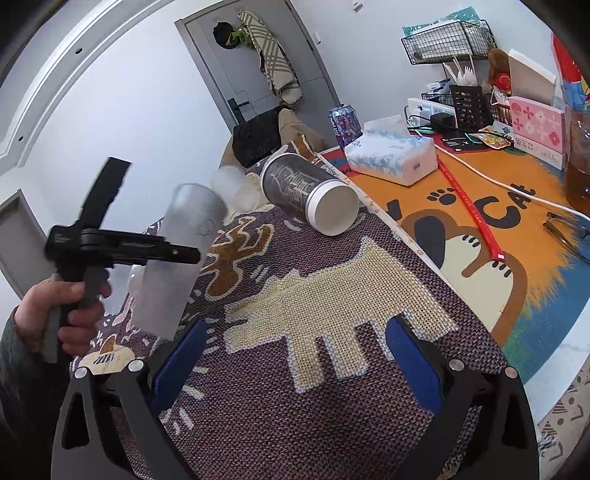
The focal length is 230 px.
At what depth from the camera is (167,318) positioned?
0.221 m

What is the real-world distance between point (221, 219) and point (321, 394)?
23.5cm

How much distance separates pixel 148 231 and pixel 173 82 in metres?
1.472

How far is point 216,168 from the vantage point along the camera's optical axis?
168.2 centimetres

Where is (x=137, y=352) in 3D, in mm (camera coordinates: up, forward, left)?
(-139, 237, 220)

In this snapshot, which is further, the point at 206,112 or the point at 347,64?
the point at 206,112

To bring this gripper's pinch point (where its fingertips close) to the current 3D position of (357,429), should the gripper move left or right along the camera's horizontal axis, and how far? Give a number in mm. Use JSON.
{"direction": "right", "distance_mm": 37}

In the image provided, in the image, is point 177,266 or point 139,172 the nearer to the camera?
point 177,266

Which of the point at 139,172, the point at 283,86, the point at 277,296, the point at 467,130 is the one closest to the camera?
the point at 277,296

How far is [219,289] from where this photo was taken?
274 millimetres

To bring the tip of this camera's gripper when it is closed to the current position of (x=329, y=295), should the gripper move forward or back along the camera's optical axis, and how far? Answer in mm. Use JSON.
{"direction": "forward", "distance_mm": 69}

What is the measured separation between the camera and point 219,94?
1347 mm

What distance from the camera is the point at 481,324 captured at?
0.110 meters

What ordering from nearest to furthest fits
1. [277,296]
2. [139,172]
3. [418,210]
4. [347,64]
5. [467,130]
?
[277,296]
[418,210]
[467,130]
[347,64]
[139,172]

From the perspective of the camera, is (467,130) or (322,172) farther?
(467,130)

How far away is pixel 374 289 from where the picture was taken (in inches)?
7.16

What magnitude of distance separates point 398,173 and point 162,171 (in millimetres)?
1892

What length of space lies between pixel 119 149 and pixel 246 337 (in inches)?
82.61

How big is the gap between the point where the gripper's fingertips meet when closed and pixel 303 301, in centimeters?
7.6

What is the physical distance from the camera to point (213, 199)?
27.1cm

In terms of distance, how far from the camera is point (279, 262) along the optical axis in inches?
10.45

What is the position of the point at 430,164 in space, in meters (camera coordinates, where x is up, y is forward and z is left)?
(0.137, 0.288, -0.210)

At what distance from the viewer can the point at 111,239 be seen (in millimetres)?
149

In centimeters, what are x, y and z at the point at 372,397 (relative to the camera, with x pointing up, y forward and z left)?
(-9.3, 11.8, -5.0)

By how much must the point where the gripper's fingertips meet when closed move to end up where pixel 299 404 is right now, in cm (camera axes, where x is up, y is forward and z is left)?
(-6.9, 0.4, -0.2)

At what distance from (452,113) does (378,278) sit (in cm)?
53.7

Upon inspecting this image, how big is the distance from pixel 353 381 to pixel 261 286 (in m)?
0.144
